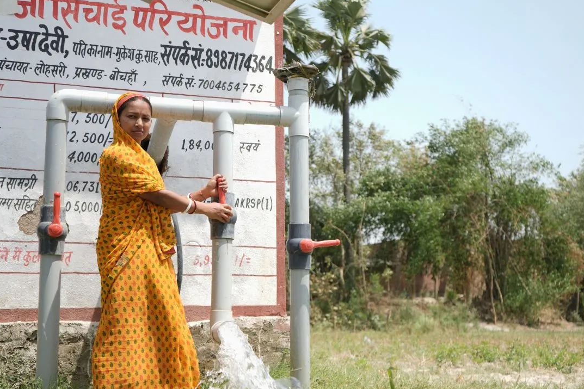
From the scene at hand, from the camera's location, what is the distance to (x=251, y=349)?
3.28m

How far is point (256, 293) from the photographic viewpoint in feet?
15.2

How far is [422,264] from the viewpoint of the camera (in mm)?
14382

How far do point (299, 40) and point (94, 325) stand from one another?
31.1 ft

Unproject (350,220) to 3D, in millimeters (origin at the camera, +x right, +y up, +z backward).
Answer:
(1509, -677, -15217)

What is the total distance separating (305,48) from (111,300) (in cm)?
1063

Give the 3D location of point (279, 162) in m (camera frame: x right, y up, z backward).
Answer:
(-0.10, 0.26, -4.83)

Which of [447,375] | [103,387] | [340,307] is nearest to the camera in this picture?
[103,387]

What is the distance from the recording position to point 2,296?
413 cm

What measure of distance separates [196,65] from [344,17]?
1196cm

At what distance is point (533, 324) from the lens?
13.3 m

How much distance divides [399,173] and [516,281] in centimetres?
422

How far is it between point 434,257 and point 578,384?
9146 mm

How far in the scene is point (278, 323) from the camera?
464 cm

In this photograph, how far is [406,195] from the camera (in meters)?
15.4

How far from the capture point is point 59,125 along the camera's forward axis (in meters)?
3.59

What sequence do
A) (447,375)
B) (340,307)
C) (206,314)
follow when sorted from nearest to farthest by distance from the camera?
(206,314), (447,375), (340,307)

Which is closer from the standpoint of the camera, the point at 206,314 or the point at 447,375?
the point at 206,314

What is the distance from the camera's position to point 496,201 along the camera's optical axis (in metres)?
14.1

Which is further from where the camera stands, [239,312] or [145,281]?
[239,312]

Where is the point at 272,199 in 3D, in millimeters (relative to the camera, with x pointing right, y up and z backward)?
(-155, -44, -4749)

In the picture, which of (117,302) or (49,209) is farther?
(49,209)

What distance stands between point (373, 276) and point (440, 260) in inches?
64.8
